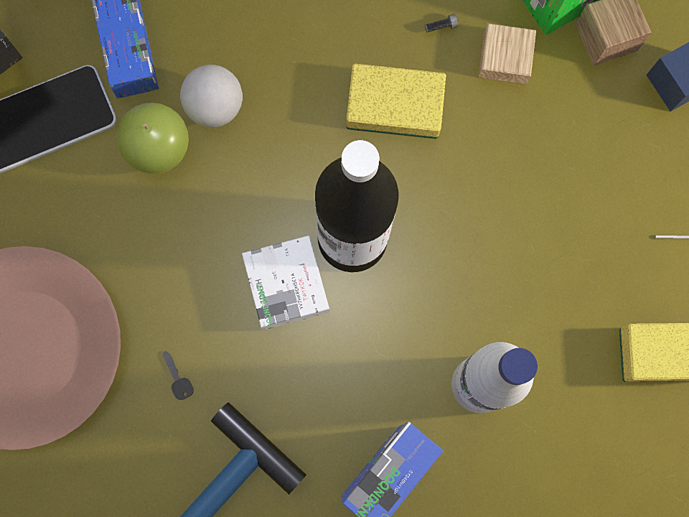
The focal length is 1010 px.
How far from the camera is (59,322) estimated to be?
1075 millimetres

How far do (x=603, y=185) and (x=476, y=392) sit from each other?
0.32m

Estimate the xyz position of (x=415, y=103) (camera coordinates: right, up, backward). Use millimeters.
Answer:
(77, 168, -1099)

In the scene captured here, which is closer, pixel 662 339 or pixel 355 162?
pixel 355 162

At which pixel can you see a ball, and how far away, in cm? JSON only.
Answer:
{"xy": [211, 95], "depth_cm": 106.2}

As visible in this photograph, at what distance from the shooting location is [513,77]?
112.3 cm

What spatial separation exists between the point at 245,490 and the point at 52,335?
0.26 meters

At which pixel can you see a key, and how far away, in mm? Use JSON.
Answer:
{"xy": [179, 382], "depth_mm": 1066}

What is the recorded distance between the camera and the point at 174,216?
110.3 centimetres

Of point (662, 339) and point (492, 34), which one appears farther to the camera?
point (492, 34)

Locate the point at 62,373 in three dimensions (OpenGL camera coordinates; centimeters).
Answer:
(-29.6, -12.0, -106.5)

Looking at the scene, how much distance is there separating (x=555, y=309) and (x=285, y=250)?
0.974 ft

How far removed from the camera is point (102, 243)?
109.6cm

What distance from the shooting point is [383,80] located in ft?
3.62

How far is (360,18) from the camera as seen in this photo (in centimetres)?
114.9

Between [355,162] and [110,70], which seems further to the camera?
[110,70]

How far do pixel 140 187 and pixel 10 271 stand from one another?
16.3cm

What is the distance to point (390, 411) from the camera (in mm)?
1066

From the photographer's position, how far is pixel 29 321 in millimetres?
1075
